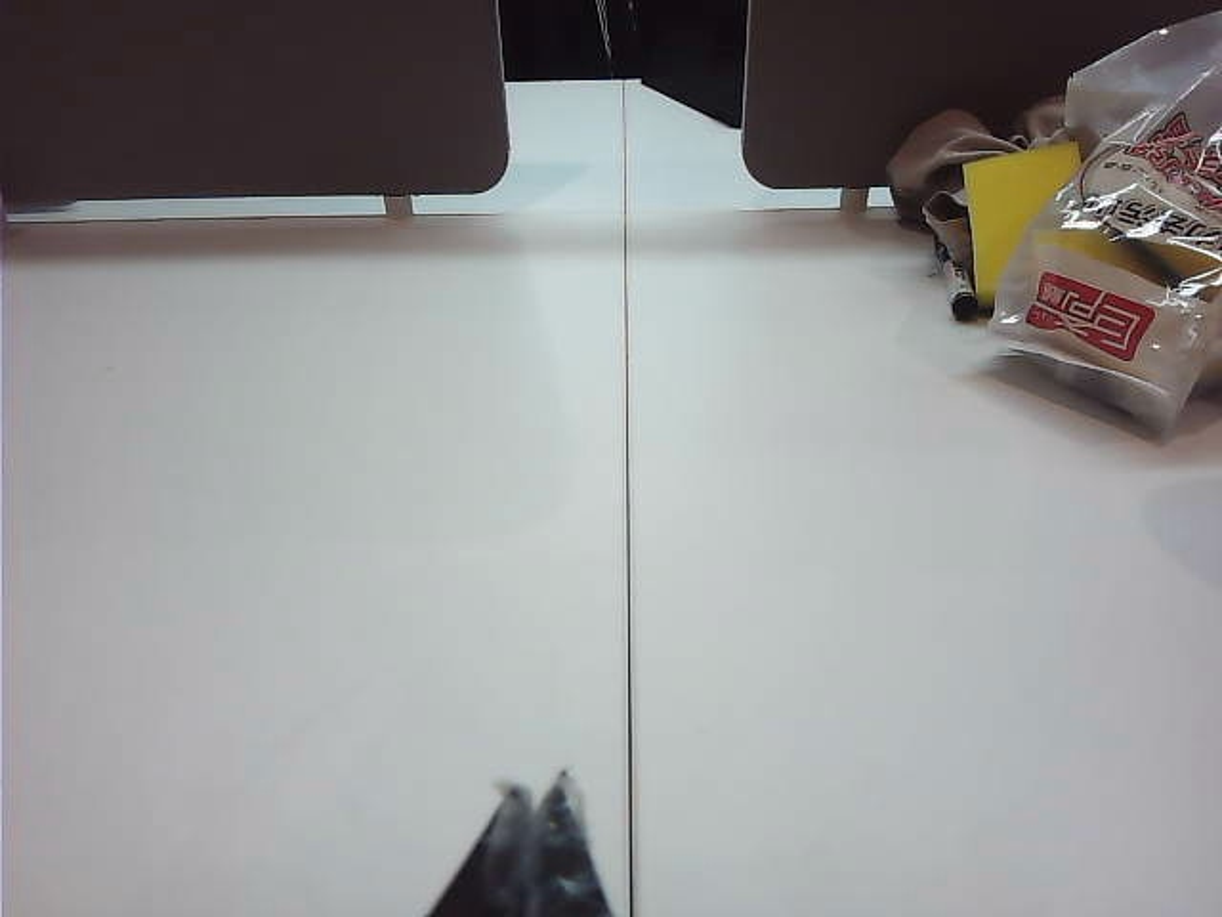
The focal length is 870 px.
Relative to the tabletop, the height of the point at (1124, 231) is 0.082 metres.
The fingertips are 0.142 metres off the tabletop.
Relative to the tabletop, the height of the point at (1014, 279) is 0.048 metres.
